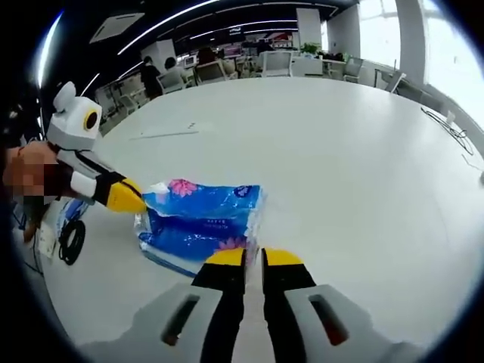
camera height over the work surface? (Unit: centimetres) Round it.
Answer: The camera is at 14 cm.
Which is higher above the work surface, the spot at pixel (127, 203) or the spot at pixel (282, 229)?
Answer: It's the spot at pixel (127, 203).
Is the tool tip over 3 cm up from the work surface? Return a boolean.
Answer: false
